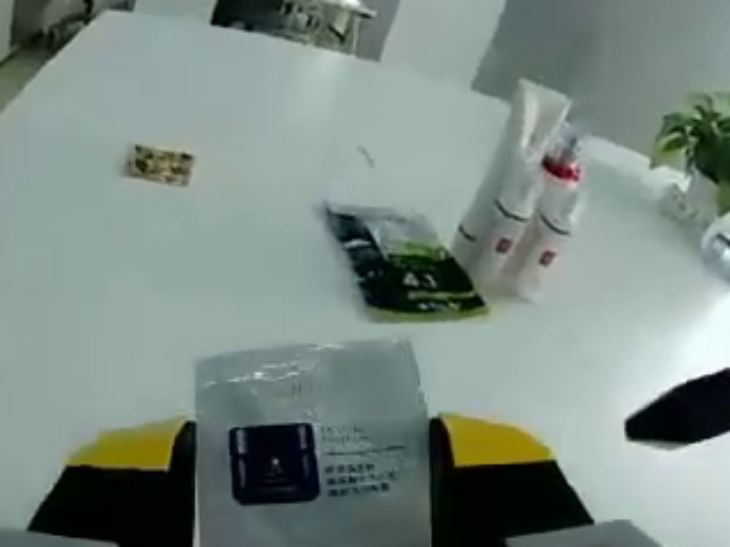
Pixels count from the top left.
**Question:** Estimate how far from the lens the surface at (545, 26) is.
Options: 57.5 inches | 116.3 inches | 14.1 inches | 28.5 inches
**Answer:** 116.3 inches

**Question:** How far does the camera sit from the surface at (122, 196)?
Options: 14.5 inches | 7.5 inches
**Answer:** 14.5 inches

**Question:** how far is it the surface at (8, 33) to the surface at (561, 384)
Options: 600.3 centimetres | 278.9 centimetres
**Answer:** 278.9 centimetres

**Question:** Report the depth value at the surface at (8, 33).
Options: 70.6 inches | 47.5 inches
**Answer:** 70.6 inches

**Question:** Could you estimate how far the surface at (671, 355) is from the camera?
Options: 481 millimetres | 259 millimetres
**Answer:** 481 millimetres

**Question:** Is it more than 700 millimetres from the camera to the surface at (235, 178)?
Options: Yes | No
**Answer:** No

